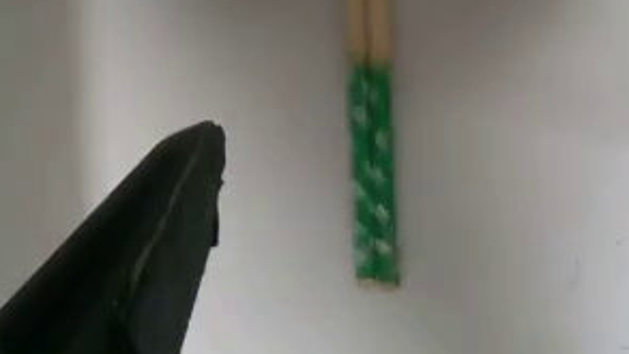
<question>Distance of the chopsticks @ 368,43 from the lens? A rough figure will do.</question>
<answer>22 centimeters.</answer>
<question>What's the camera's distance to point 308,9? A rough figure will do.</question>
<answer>23 centimeters.</answer>
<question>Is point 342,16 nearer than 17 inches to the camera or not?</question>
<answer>Yep.</answer>
